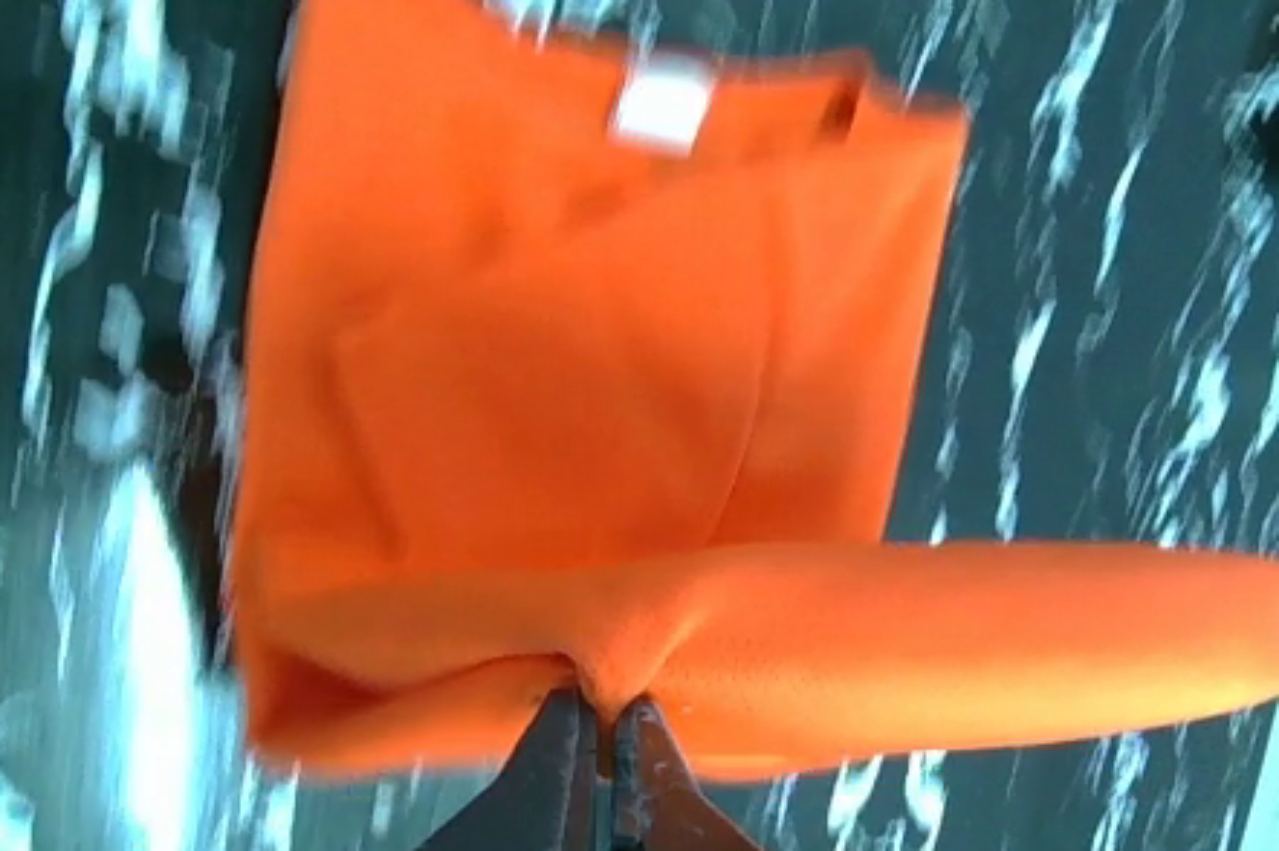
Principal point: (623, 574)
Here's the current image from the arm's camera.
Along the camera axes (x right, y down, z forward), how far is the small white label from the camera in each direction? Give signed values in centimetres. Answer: (1.2, -13.6, 31.7)
